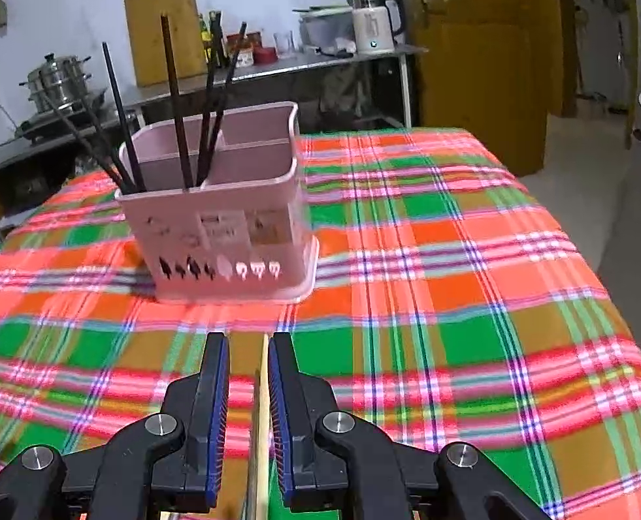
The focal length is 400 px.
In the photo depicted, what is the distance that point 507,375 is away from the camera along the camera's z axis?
0.797ft

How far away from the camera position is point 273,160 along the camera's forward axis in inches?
12.15

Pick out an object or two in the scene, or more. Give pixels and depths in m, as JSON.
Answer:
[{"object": "pale wooden chopstick", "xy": [261, 460], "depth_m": 0.215}]

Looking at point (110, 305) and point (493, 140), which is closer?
point (110, 305)

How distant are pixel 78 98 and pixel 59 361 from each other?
1.379 meters

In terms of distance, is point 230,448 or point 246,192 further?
point 246,192

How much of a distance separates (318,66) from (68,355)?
129.4 cm

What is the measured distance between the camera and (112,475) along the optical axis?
0.059 meters

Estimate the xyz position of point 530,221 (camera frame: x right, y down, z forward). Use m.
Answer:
(0.218, -0.036, 0.371)

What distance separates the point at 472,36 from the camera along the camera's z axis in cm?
149.5

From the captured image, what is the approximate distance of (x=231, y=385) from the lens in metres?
0.266

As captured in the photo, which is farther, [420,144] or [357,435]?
[420,144]

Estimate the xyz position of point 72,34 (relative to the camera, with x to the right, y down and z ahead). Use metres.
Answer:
(-1.053, -1.013, 1.326)

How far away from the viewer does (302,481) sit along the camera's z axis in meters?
0.070

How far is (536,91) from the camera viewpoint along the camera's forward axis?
1.746 meters

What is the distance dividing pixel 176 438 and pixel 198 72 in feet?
5.713

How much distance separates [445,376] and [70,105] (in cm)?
150.5

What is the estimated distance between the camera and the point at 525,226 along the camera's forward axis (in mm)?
367
